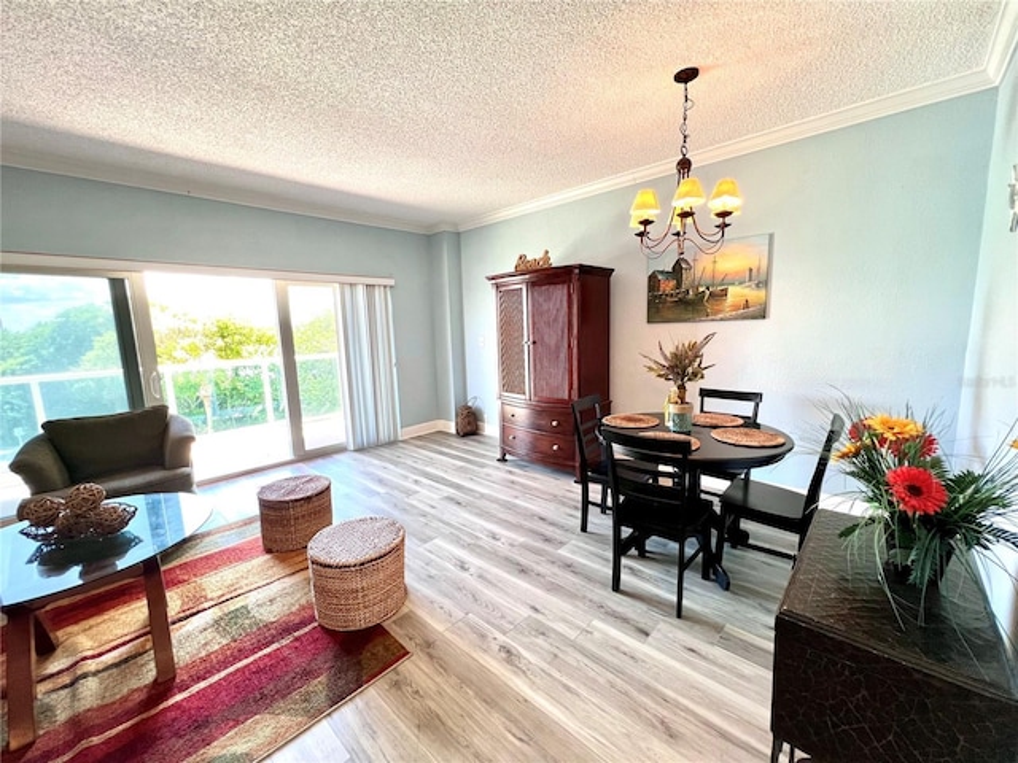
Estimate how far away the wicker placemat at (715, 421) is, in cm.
264.4
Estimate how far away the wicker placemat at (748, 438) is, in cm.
220.6
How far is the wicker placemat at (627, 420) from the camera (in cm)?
266.2
